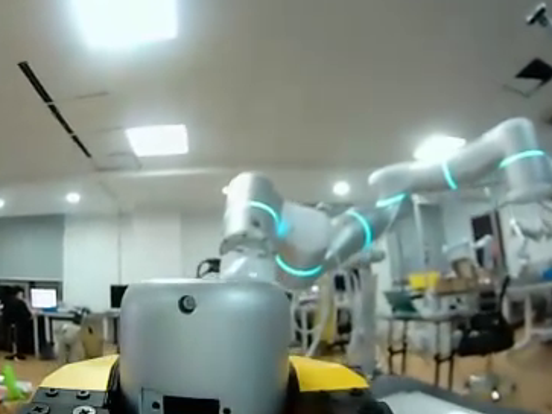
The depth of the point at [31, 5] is 1.22 m.
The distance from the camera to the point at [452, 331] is 2.08 m.
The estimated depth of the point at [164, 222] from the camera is 4.83 m.
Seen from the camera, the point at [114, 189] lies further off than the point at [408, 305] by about 1.77 m.
